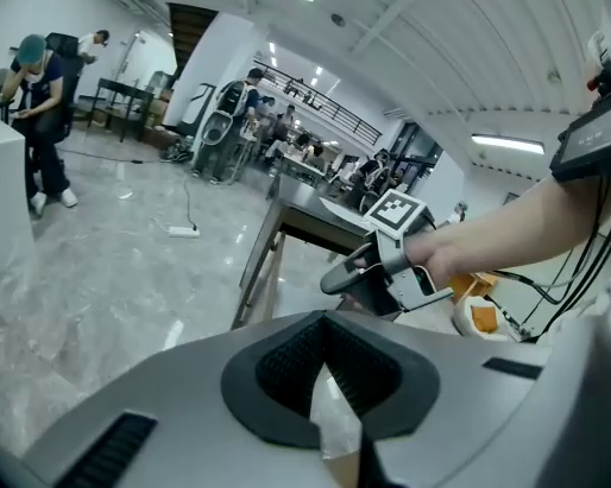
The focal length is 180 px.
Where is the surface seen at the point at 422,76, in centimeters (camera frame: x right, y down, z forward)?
(162.5, -233.7, 157.4)

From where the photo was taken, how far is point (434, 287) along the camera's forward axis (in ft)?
0.586

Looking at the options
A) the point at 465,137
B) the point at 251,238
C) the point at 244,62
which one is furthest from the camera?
the point at 465,137

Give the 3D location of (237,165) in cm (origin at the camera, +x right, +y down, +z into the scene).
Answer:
(-112.0, -123.8, 265.4)

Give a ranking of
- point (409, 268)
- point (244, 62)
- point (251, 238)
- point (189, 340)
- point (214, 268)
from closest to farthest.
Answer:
point (409, 268) → point (189, 340) → point (214, 268) → point (251, 238) → point (244, 62)

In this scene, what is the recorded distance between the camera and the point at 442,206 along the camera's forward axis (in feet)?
12.627

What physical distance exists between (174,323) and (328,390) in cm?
82.0

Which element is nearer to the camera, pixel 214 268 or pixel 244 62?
pixel 214 268

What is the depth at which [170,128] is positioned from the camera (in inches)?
98.35

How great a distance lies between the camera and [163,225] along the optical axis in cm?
121.7

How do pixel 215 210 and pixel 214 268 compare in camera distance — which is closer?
pixel 214 268

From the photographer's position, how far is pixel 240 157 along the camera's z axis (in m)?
2.625

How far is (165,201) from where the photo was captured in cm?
145.9

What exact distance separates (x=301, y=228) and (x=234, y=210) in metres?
1.678

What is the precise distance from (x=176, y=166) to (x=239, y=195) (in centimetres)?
103.5

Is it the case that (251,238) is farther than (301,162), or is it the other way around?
(301,162)

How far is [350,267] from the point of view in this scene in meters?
0.245

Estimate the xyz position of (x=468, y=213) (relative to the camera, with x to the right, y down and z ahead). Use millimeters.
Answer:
(3743, -619, 3156)

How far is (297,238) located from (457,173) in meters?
5.309

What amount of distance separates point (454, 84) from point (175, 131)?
469.3 cm

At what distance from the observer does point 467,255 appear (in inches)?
6.66

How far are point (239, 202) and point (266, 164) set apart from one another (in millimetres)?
1781

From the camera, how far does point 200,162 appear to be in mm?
2234
